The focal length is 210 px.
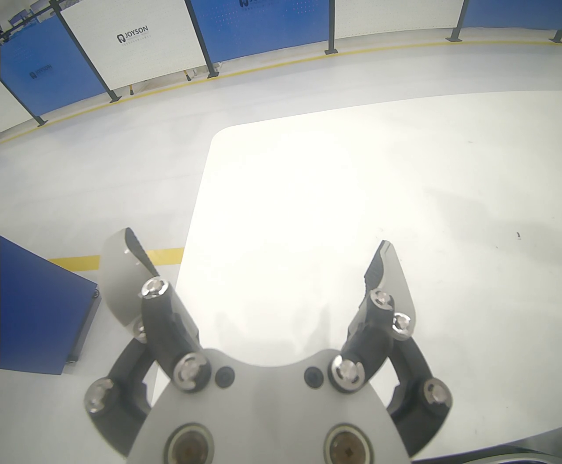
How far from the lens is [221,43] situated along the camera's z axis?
245.6cm

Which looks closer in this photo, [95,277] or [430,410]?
[430,410]

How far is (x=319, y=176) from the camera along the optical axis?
14.92 inches

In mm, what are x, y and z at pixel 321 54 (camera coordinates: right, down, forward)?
(593, -2175, 2479)

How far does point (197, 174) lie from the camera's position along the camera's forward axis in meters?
1.619

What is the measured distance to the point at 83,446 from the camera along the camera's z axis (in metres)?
0.746

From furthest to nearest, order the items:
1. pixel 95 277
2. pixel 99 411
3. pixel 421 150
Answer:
pixel 95 277
pixel 421 150
pixel 99 411

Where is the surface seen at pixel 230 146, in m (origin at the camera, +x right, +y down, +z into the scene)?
(-0.098, -0.195, 0.477)

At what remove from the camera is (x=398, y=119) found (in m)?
0.441

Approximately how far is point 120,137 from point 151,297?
9.578ft

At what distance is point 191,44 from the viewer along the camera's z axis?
8.122 feet

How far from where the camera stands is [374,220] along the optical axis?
0.310 meters

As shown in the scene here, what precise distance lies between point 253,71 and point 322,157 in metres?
2.898

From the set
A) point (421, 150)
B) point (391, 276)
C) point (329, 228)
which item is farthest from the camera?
point (421, 150)

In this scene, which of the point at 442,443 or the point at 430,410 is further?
the point at 442,443

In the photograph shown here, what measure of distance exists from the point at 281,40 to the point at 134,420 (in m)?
3.308

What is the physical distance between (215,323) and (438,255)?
29.9 centimetres

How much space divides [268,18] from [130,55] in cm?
187.2

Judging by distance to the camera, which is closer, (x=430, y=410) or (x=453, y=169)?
(x=430, y=410)

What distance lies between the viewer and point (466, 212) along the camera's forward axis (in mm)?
292

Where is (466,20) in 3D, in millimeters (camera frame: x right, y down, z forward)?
(2171, -2374, 2008)

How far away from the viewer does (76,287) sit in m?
1.000

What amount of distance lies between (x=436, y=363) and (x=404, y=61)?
9.613ft
